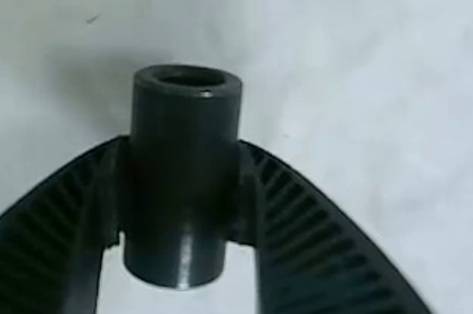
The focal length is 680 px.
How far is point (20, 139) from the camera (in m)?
0.142
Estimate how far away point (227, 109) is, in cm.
11.8
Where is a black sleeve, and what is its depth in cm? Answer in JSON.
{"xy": [185, 109], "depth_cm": 11.5}
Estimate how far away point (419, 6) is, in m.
0.134
